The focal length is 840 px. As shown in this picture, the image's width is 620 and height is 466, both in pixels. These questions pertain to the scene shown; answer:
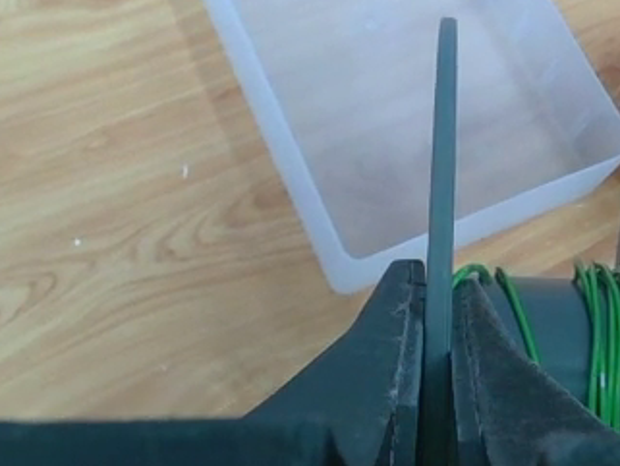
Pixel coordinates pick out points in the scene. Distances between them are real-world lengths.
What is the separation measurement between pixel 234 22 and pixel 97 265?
0.142 metres

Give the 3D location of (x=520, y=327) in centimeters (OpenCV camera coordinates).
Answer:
(4.2, 1.9, 16.4)

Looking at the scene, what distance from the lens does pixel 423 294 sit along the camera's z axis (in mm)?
124

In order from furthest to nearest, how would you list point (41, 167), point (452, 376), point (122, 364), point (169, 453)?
point (41, 167) → point (122, 364) → point (452, 376) → point (169, 453)

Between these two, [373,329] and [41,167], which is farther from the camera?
[41,167]

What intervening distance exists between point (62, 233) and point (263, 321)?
0.361ft

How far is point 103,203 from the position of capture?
45.0cm

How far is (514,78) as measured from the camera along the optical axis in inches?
19.51

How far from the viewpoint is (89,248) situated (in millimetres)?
442

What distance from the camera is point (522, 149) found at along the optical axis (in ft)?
1.571

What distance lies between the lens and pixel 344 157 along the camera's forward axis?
46.8 cm

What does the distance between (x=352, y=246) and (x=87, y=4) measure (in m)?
0.205

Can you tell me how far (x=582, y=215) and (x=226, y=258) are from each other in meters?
0.202

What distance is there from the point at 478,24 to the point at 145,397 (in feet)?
0.948

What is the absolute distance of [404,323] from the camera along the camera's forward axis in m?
0.113

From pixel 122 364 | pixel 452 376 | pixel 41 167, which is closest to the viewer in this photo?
pixel 452 376

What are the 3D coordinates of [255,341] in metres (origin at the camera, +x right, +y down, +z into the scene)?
(-0.025, 0.054, 0.431)

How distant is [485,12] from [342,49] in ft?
0.316

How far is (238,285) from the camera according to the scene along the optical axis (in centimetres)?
44.0

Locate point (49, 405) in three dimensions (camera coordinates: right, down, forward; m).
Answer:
(-0.118, 0.079, 0.415)

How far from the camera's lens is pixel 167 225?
449 millimetres

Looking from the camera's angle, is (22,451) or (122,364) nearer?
(22,451)

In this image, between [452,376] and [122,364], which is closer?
[452,376]
